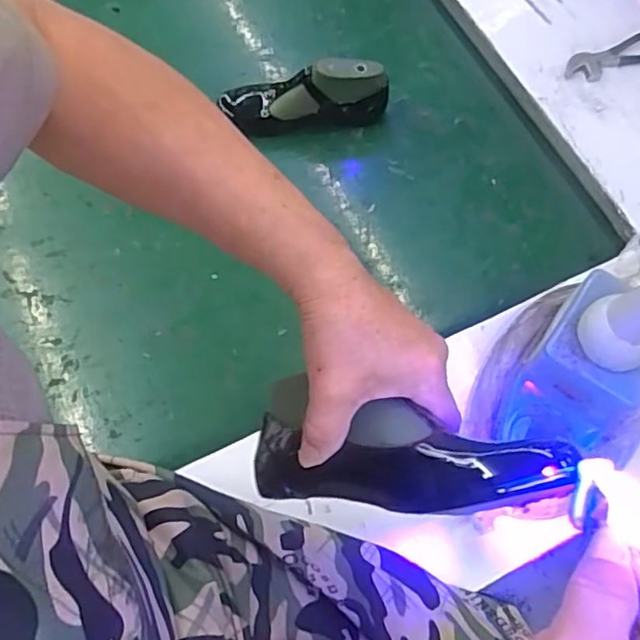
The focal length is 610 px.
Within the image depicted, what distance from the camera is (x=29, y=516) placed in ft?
0.819

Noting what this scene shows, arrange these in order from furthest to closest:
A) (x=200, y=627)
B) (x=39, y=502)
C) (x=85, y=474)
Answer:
(x=200, y=627) → (x=85, y=474) → (x=39, y=502)

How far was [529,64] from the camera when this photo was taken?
34.00 inches

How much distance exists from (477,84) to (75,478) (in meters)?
0.824

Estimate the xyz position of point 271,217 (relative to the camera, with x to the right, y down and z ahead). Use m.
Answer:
(-0.028, -0.060, 0.360)

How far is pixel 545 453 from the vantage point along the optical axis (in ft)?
0.985

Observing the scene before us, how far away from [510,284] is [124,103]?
0.567 metres

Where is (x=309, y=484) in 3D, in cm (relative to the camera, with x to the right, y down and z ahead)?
(-0.7, 11.0, 40.7)

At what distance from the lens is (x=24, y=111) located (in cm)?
31.4

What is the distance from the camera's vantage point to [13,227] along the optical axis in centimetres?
84.5

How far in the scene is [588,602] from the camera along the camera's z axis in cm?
23.7

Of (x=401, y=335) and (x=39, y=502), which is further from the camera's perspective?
(x=401, y=335)

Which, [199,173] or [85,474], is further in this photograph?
[199,173]

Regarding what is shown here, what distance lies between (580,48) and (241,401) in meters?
0.686

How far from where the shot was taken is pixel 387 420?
0.363 meters

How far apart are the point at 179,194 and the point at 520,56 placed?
703 mm

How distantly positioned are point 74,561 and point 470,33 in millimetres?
906

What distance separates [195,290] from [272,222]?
0.458m

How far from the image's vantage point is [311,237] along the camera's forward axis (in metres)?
0.365

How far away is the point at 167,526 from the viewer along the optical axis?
455 millimetres

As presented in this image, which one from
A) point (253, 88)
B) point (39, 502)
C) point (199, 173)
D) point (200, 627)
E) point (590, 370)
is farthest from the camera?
point (253, 88)

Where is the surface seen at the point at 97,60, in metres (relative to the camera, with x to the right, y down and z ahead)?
(-0.121, -0.142, 0.343)

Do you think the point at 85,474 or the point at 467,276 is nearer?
the point at 85,474
